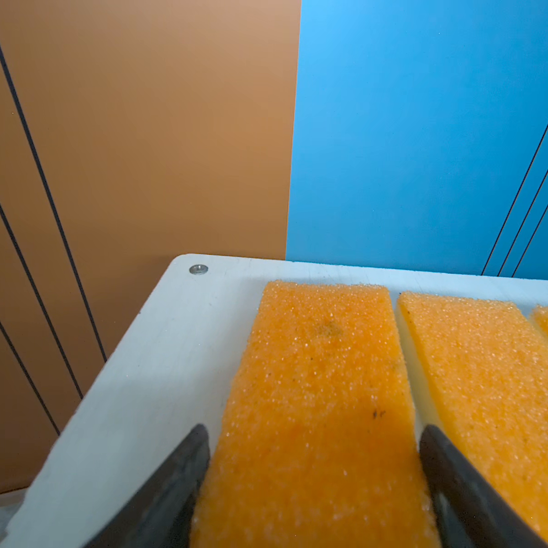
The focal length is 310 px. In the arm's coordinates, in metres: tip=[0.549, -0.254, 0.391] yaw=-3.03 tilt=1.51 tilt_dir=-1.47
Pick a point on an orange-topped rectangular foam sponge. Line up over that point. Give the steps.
Orange-topped rectangular foam sponge: at (334, 448)
Going straight down, the gripper lands at: (312, 446)
Gap right in the image ≈ 0.006 m
Gap up in the image ≈ -0.001 m
Image right, in the arm's axes = (cos(yaw), sin(yaw)) = (cos(-3.03), sin(-3.03)) = (-0.994, -0.111)
Image up, in the arm's axes = (-sin(yaw), cos(yaw)) = (0.111, -0.994)
Move = gap right · image right + gap up · image up = 0.006 · (-0.994, -0.111) + (-0.001) · (0.111, -0.994) = (-0.006, 0.000) m
Target = tip + move = (0.549, -0.254) + (-0.006, 0.000) = (0.543, -0.254) m
Distance to move = √((-0.006)² + 0.000²) = 0.006 m
Lined up before the move (within 0.02 m)? 0.006 < 0.02, so yes
